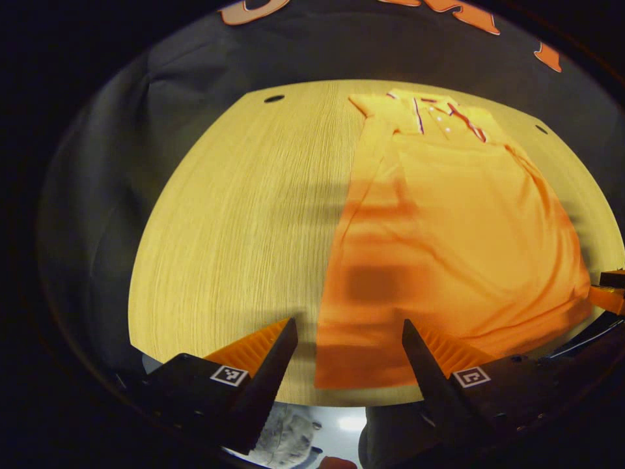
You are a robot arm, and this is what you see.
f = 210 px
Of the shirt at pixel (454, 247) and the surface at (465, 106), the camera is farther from the surface at (465, 106).
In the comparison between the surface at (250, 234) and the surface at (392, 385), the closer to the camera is the surface at (392, 385).
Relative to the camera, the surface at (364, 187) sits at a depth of 232 mm.
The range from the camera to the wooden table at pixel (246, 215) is 247 mm.
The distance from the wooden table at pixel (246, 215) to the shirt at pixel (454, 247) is 241 mm.
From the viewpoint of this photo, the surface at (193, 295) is 209 mm away.
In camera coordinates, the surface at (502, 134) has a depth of 249 mm.
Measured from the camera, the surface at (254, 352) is 99 mm away.
